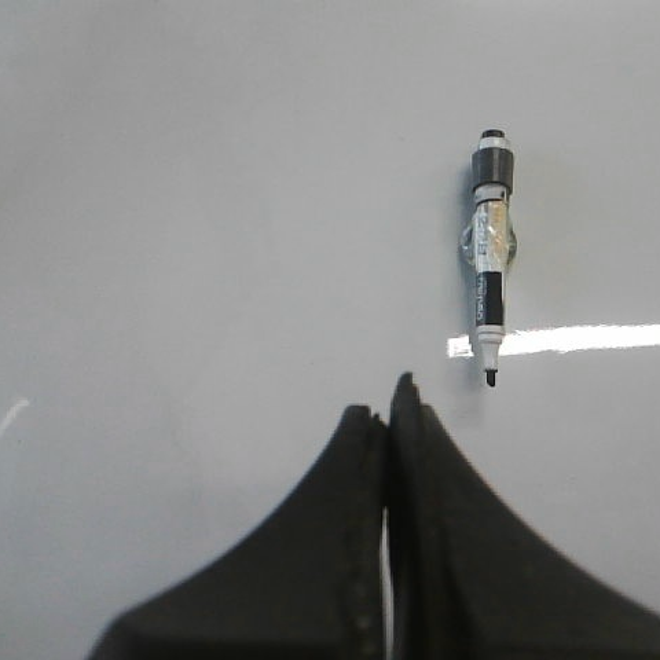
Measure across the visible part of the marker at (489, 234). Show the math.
True size ≈ 13.5 cm
Edges: (489, 129), (489, 385)
Size in the image = 385 - 129 = 256 px
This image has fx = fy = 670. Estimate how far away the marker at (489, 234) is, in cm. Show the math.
Distance = focal length * true size / size in the image = 670 * 13.5 / 256 = 35.3 cm
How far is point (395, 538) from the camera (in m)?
0.110
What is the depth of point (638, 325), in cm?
36.5
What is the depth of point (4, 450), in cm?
36.0
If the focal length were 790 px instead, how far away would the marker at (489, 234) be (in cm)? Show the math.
Distance = focal length * true size / size in the image = 790 * 13.5 / 256 = 41.7 cm
